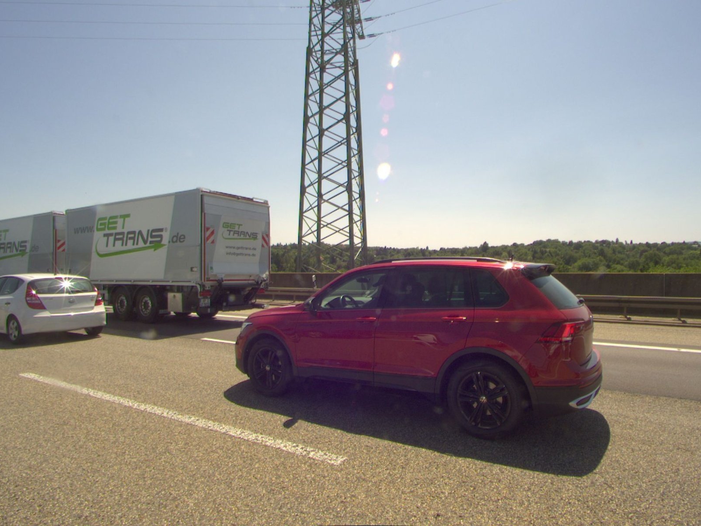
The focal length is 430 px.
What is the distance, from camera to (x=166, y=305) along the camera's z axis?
12.9m

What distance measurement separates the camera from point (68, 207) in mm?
15482

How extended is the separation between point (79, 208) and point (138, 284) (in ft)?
12.7

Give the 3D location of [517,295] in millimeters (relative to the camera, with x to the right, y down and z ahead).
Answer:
(1520, 283, 3869)

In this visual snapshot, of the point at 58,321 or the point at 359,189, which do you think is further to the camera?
the point at 359,189

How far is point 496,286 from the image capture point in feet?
13.2

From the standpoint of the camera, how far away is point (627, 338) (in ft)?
32.2

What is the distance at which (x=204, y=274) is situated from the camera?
1151cm

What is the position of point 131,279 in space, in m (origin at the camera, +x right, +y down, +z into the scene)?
(-6.73, 0.49, 13.44)

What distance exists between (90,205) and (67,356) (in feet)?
26.9

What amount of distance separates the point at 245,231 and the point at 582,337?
1046cm

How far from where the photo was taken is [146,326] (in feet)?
39.7

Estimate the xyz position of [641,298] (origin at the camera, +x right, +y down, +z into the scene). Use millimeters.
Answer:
(8563, 1008, 12366)

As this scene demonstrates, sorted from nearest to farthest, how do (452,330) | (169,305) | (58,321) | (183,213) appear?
1. (452,330)
2. (58,321)
3. (183,213)
4. (169,305)

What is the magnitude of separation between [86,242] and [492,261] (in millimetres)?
14851

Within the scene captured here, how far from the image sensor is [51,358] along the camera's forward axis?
7.77 meters

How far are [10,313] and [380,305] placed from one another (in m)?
9.25

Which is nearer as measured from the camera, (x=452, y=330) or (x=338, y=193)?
(x=452, y=330)

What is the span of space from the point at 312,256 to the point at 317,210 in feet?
27.0

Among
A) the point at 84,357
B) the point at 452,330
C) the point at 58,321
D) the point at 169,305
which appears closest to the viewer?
the point at 452,330

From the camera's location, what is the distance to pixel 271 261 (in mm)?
13621

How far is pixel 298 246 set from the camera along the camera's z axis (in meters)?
48.3

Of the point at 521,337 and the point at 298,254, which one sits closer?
the point at 521,337
